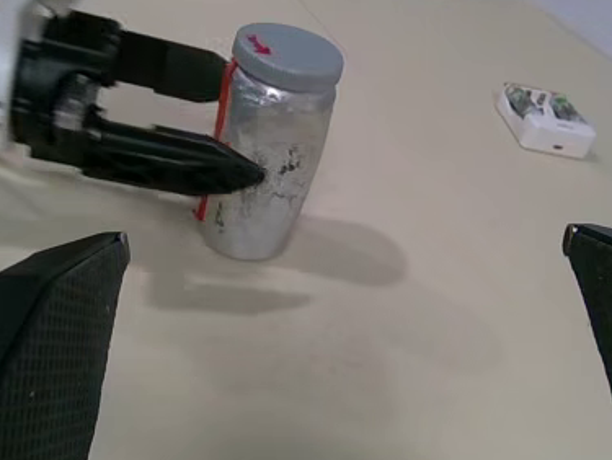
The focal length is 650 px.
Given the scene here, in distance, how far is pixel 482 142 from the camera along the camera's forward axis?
503mm

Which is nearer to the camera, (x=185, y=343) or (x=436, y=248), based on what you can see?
(x=185, y=343)

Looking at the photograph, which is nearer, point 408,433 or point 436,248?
point 408,433

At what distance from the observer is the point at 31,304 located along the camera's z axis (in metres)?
0.071

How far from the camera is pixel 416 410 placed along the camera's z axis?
0.951 ft

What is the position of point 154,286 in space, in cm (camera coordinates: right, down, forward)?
(-7.2, 2.6, 30.7)

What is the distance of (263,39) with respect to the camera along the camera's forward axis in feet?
0.907

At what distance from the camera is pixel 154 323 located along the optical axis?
0.290 m

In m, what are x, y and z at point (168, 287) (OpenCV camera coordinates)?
(-0.065, 0.027, 0.308)

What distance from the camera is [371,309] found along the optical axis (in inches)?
13.04

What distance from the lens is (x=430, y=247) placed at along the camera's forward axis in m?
0.383

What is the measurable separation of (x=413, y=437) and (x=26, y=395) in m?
0.235

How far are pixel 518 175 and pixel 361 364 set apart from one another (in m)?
0.243

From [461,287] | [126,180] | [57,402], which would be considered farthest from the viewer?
[461,287]

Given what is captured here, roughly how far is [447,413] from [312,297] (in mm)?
84

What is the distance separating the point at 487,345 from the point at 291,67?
6.85 inches

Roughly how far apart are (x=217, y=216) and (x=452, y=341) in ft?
0.438

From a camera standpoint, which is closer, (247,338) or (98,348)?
(98,348)

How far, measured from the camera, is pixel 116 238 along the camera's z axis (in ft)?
0.324

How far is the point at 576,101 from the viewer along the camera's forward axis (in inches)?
24.63

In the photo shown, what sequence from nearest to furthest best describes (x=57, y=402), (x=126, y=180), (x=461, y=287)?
(x=57, y=402) → (x=126, y=180) → (x=461, y=287)

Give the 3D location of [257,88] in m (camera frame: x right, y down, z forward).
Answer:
(-0.021, -0.060, 0.270)

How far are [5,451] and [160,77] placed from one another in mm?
289
